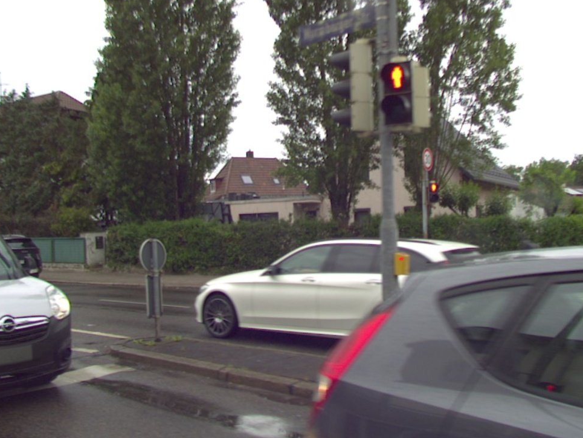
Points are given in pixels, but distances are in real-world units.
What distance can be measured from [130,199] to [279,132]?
574cm

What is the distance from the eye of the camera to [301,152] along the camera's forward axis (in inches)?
820

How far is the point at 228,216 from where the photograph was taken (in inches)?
863

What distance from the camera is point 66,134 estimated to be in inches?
1035

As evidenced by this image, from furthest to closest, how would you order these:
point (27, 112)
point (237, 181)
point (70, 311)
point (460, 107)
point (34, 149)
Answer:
point (237, 181)
point (27, 112)
point (34, 149)
point (460, 107)
point (70, 311)

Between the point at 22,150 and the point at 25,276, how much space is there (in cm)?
2267

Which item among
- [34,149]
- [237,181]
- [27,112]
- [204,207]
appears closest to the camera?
[204,207]

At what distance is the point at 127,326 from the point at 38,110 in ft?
65.3

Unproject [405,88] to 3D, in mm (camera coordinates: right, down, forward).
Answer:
(985, -1095, 5272)

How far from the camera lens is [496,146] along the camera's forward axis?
18483 millimetres

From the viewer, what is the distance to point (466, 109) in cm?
1862

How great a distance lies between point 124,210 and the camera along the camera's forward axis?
22.8 metres

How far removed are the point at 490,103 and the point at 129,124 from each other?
11206 millimetres

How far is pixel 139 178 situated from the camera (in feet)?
73.7

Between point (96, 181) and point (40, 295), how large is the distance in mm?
16945

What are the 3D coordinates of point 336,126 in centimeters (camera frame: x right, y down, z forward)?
(127, -257, 1735)

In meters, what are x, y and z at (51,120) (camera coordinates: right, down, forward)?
(-10.92, -4.33, 27.19)

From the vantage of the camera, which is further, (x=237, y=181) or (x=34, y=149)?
(x=237, y=181)

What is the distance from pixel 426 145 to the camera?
65.1ft

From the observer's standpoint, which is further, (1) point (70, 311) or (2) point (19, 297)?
(1) point (70, 311)

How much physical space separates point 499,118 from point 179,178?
11.4 m

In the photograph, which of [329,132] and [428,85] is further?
[329,132]

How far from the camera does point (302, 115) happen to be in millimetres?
18431
